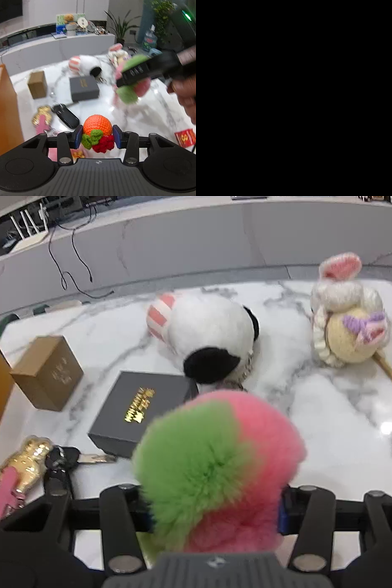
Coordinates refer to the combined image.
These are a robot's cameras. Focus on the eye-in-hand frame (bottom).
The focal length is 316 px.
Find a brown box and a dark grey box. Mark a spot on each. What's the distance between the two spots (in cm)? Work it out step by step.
Brown box: at (49, 372), depth ~ 28.4 cm
Dark grey box: at (142, 418), depth ~ 24.5 cm
Gap across the image ~ 11.7 cm
Depth gap = 28.4 - 24.5 = 3.9 cm
Distance = sqrt(gap across the image**2 + depth gap**2) = sqrt(11.7**2 + 3.9**2) = 12.3 cm
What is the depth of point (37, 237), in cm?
117.8
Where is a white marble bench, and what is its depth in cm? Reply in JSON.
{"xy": [349, 418], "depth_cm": 25.9}
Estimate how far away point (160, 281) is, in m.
1.28
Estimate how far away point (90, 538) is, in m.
0.22
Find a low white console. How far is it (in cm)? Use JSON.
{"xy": [181, 229], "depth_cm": 113.3}
